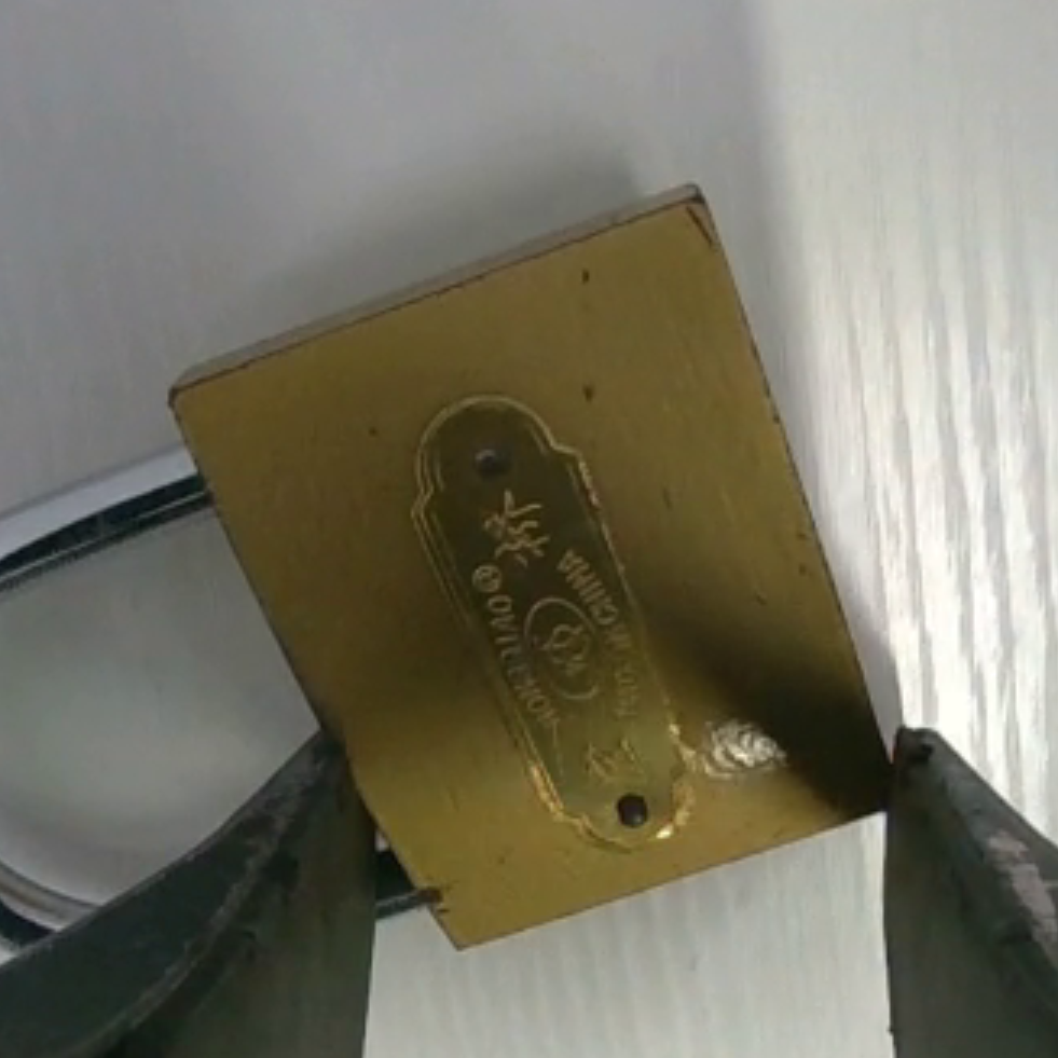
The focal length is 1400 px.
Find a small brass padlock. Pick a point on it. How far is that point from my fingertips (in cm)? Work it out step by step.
Where the fingertips would meet: pixel (634, 759), depth ≈ 14.9 cm
Small brass padlock: pixel (493, 457), depth ≈ 12.8 cm
Forward = object depth - fingertip depth = 12.8 - 14.9 = -2.1 cm
Right of the fingertips ≈ -1.3 cm
Down from the fingertips ≈ -3.0 cm
Distance = sqrt(forward^2 + right^2 + down^2) = sqrt((-2.1)^2 + (-1.3)^2 + (-3.0)^2) = 3.9 cm
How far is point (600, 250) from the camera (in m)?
0.123
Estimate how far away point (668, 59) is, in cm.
13.0
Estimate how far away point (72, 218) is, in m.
0.132
